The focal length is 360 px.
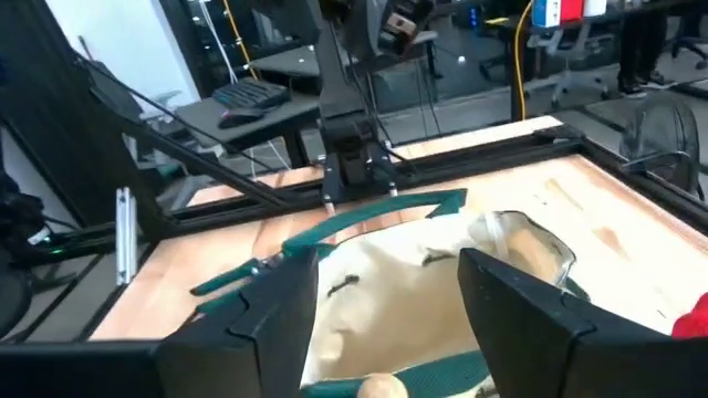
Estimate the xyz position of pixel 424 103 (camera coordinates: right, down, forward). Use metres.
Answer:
(0.601, -0.913, 3.441)

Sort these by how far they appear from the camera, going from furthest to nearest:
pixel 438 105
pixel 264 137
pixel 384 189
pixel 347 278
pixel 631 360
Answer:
1. pixel 438 105
2. pixel 264 137
3. pixel 384 189
4. pixel 347 278
5. pixel 631 360

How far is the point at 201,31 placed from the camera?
2.902 meters

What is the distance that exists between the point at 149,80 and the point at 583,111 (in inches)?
131.08

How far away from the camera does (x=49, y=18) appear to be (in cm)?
46.1

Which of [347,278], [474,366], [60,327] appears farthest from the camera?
[60,327]

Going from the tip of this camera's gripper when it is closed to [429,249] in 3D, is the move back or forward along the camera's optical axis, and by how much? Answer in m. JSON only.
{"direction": "forward", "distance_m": 0.151}

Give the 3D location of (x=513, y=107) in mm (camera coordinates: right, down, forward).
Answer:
(989, -587, 2311)

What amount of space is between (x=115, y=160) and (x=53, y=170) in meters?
2.517

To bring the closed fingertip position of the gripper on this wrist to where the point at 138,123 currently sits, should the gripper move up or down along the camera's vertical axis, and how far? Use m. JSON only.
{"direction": "up", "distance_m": 0.133}

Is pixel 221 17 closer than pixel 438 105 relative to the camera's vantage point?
Yes

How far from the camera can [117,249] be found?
0.556 m

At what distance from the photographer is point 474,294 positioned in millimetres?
93

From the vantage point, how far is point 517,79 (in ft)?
7.270

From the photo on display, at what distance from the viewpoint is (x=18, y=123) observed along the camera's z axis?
7.310 feet

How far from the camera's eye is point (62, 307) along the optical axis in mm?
2065

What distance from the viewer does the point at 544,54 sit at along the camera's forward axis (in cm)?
284.5

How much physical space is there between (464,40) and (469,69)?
0.262m

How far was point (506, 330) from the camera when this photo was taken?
78 millimetres

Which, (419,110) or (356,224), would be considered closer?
(356,224)

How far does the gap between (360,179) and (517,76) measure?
2.027 metres

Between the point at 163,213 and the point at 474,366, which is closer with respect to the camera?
the point at 474,366

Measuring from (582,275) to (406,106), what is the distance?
3.257 m

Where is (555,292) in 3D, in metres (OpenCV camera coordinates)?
(0.040, 0.020, 0.074)

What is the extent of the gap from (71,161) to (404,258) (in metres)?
3.002

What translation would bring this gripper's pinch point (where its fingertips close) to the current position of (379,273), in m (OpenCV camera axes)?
(0.003, 0.038, 0.158)

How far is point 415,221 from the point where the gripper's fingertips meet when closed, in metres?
0.159
